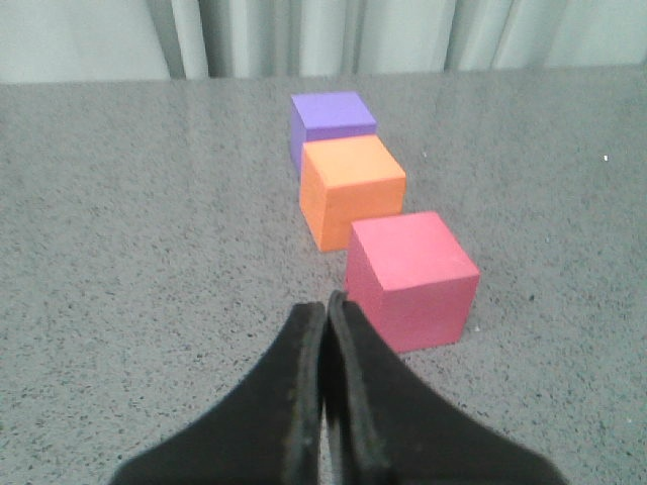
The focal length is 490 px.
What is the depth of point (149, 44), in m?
0.571
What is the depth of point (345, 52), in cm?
64.8
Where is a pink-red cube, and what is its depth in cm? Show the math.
Location: (411, 278)
Opposite edges: (404, 215), (421, 348)
Apparent size = sqrt((421 - 404)^2 + (348 - 215)^2) = 134 px
True size ≈ 8.1 cm
Depth = focal length * true size / apparent size = 490 * 8.1 / 134 = 29.6 cm
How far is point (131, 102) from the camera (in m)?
0.542
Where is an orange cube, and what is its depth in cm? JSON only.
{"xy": [354, 181], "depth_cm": 34.1}
